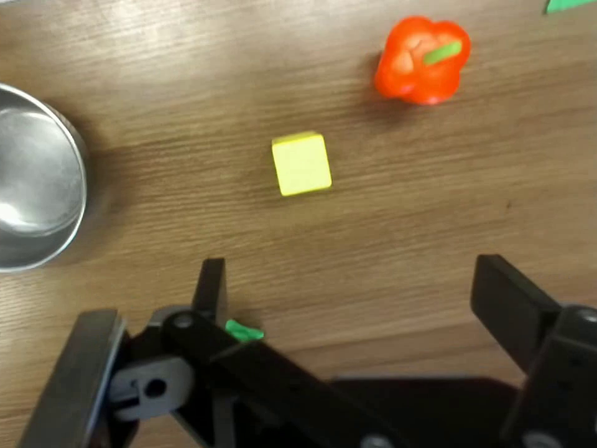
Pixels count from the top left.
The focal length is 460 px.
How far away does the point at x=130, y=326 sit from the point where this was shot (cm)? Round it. 35
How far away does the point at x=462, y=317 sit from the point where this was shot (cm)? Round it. 35
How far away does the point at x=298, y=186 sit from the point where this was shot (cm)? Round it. 30
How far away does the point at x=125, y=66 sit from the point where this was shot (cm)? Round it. 30
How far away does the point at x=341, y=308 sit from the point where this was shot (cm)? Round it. 35
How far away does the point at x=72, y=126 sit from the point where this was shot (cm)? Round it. 29
